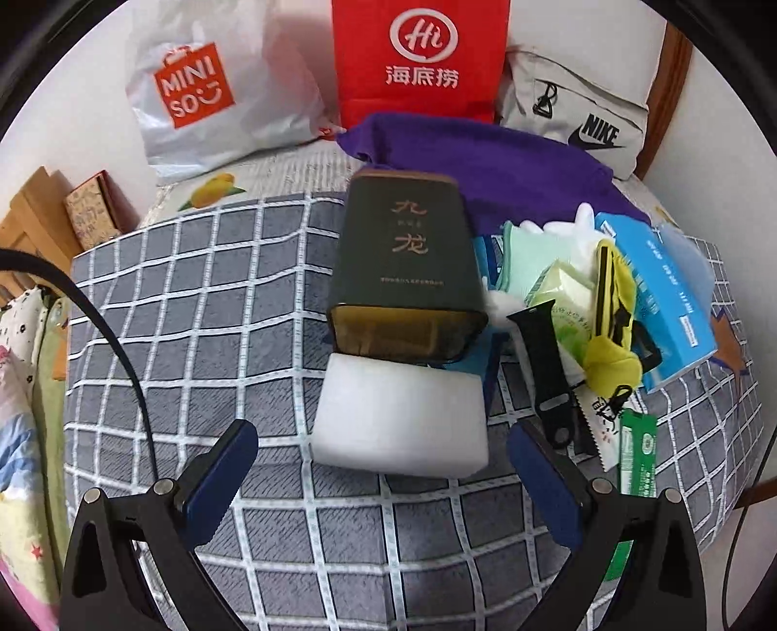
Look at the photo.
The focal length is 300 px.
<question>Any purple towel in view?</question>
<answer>yes</answer>
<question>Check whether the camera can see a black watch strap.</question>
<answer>yes</answer>
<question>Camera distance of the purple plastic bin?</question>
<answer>I can't answer that: there isn't a purple plastic bin in the photo.</answer>
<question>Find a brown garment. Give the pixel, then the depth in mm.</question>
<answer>I can't spot any brown garment.</answer>
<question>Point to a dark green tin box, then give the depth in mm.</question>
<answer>408,267, 145 millimetres</answer>
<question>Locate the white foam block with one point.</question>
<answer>401,413</answer>
